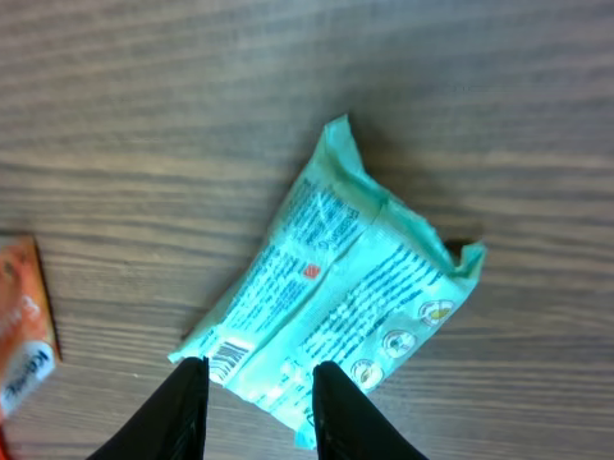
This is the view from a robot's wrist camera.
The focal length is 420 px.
depth of the spot at pixel (434, 348): 7.2 inches
the spot at pixel (330, 422) depth from viewpoint: 3.0 inches
camera depth of the spot at pixel (502, 400): 7.4 inches
farther one between the spot at pixel (366, 249) and the spot at pixel (181, 175): the spot at pixel (181, 175)
the spot at pixel (181, 175) distance from the spot at pixel (205, 49): 2.0 inches
the spot at pixel (523, 274) depth: 6.6 inches
